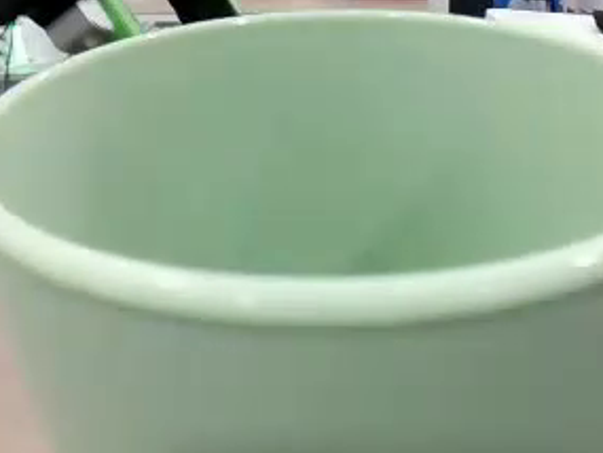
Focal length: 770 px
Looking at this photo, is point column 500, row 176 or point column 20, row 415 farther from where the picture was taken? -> point column 20, row 415
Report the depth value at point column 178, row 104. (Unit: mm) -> 115mm
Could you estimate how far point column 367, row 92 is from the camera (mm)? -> 122mm
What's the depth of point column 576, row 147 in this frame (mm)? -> 104mm
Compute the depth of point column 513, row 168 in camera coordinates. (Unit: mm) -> 114mm
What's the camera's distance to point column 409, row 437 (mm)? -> 58mm
